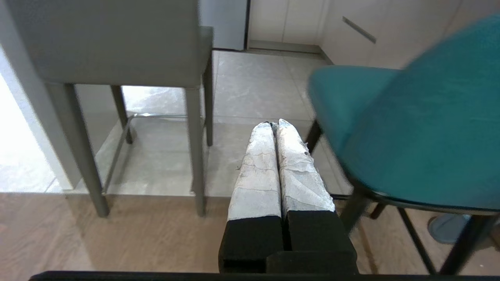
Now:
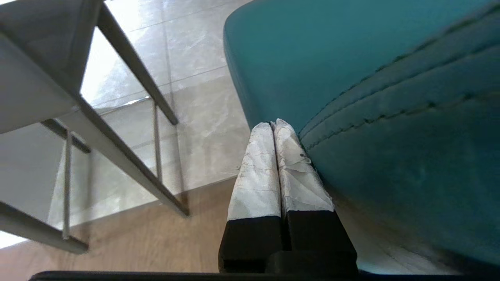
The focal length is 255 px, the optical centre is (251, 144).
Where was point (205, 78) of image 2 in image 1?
[241, 121]
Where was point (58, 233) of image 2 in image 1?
[101, 187]
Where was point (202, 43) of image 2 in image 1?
[245, 97]
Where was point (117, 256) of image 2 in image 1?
[132, 228]
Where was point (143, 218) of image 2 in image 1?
[164, 206]
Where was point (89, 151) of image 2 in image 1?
[131, 143]
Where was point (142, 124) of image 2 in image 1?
[181, 137]
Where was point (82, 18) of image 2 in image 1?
[207, 43]
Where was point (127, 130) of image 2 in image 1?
[168, 138]
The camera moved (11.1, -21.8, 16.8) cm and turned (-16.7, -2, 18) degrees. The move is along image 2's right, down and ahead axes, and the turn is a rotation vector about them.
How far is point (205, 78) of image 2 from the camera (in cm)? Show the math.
In image 1: (241, 121)
Lens distortion: small
Corrected for the turn = (241, 121) rotated by (16.7, 2, -18) degrees = (230, 46)
Parallax in y = 46 - 78 = -32 px
Pixels from centre = 46 - 144 = -98 px
Depth = (focal length × move down - pixels from centre × move ahead) / parallax = (255 × (-21.8) - (-98) × 16.8) / (-32) = (-5559 - (-1646.4)) / (-32) = -3912.6 / (-32) = 122.3 cm
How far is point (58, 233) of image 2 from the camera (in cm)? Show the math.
In image 1: (101, 187)
Lens distortion: small
Corrected for the turn = (101, 187) rotated by (16.7, 2, -18) degrees = (125, 154)
Parallax in y = 154 - 233 = -79 px
Pixels from centre = 154 - 144 = 10 px
Depth = (focal length × move down - pixels from centre × move ahead) / parallax = (255 × (-21.8) - 10 × 16.8) / (-79) = (-5559 - 168) / (-79) = -5727 / (-79) = 72.5 cm
